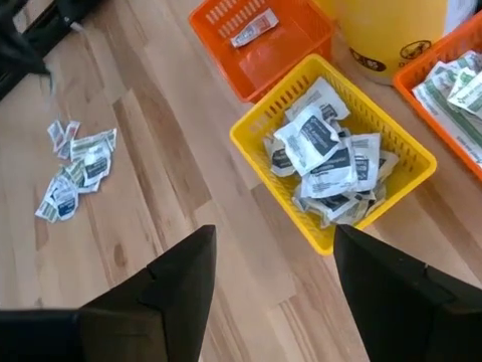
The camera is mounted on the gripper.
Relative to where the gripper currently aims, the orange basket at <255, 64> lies 0.002m to the left and 0.050m up.
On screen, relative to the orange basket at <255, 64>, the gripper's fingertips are lower.
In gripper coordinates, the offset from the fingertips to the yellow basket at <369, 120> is 0.097m to the right, 0.005m up and 0.195m forward.
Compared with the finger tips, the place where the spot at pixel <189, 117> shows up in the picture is higher.
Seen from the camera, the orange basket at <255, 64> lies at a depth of 0.399m.
